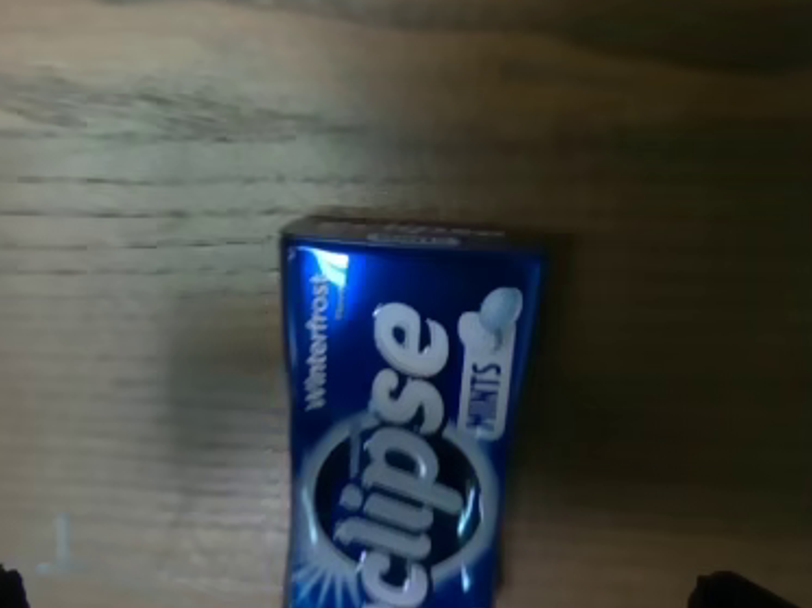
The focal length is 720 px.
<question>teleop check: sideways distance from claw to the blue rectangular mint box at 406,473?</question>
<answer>Looks like 0.6 cm to the right.</answer>
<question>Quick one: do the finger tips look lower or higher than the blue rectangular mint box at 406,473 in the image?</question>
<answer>The finger tips are lower in the image.</answer>
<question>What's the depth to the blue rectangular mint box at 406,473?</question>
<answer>I'd estimate 11.2 cm.</answer>
